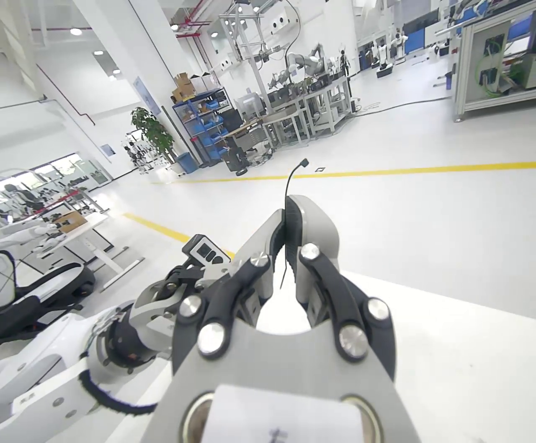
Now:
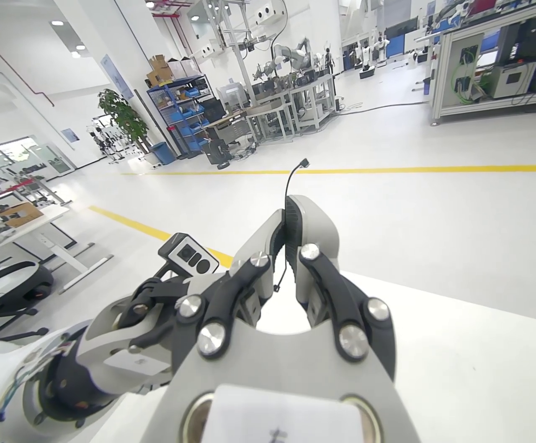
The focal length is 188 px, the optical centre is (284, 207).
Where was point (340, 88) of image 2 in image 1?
[356, 89]
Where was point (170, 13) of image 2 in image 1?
[192, 33]
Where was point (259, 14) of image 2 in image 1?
[274, 24]
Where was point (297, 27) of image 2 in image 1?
[311, 33]
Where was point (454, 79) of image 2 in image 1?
[479, 72]
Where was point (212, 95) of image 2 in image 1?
[231, 106]
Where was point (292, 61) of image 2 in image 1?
[306, 67]
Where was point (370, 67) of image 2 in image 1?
[387, 65]
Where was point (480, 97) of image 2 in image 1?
[510, 88]
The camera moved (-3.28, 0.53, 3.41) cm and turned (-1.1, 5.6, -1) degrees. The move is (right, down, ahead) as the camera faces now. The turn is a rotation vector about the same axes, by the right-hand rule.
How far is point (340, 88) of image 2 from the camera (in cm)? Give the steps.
In image 1: (356, 89)
Lens distortion: small
With the camera's turn undone = (356, 89) rotated by (1.1, -5.6, 1) degrees = (338, 89)
Disparity in x = 338 - 340 = -2 px, too small to triangulate
Estimated depth ≈ 534.4 cm
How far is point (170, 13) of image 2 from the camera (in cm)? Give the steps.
In image 1: (192, 33)
Lens distortion: small
With the camera's turn undone = (192, 33) rotated by (1.1, -5.6, 1) degrees = (169, 14)
Disparity in x = 169 - 170 = -1 px, too small to triangulate
Estimated depth ≈ 550.8 cm
